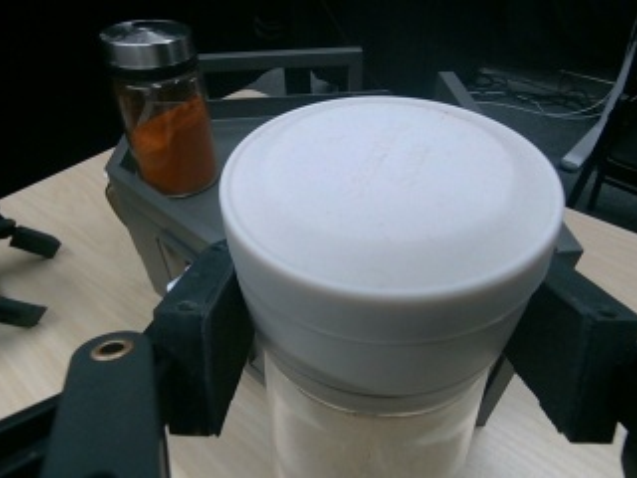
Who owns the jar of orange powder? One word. Unknown
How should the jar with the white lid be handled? Grip it firmly but gently around the lid and keep it upright so it doesn't slip or spill.
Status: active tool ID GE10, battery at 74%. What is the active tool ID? GE10
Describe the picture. A black gripper holds a clear jar by its wide white lid above a light wooden table, with a glass jar of orange powder on a dark grey tray behind it.
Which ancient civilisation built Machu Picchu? The Inca
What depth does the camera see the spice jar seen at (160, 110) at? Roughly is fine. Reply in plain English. From the viewpoint of this photo, the spice jar seen at (160, 110) is 0.27 m away.
